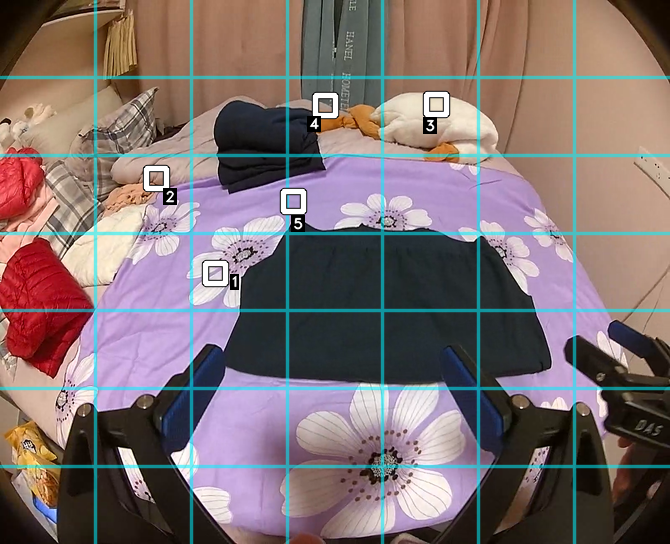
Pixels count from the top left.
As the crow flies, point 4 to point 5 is 0.857m.
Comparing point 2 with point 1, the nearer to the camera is point 1.
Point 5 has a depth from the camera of 0.648m.
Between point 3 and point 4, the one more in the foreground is point 3.
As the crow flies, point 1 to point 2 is 0.547m.
